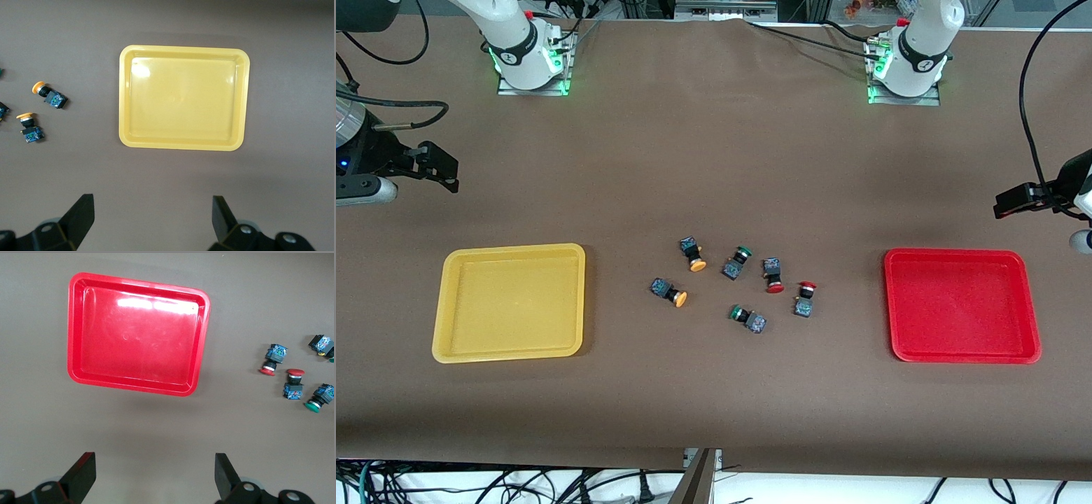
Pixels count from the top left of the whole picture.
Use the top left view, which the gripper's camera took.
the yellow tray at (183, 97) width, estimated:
13 inches.
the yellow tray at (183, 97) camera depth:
22 inches.
